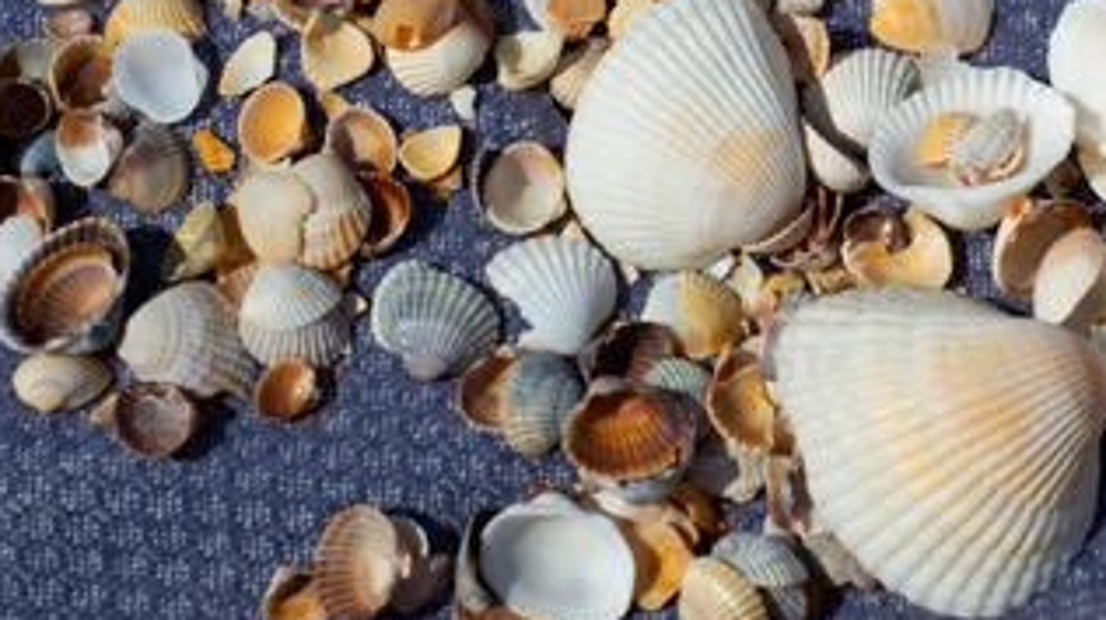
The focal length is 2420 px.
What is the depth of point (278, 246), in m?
0.37
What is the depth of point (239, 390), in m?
0.37
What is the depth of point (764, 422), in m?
0.36
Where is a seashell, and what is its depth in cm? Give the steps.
Location: (971, 415)
Edge pixels: (810, 306), (1065, 565)
Size in pixels = √((1065 - 810)² + (565 - 306)²) = 363 px
Real size ≈ 5.2 cm
Depth = focal length · real size / size in pixels = 2420 · 5.2 / 363 = 34.7 cm
